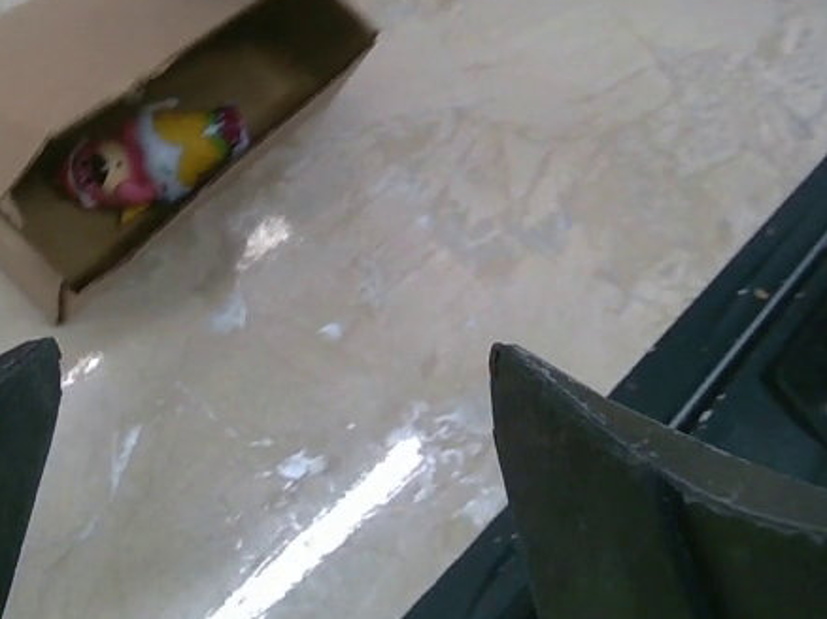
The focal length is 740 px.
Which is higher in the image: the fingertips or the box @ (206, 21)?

the box @ (206, 21)

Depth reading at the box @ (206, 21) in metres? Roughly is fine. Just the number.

0.24

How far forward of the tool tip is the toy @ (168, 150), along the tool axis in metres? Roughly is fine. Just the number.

0.14

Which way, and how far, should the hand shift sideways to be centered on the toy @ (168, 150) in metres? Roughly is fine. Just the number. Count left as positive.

0.05

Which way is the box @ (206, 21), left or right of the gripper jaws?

left

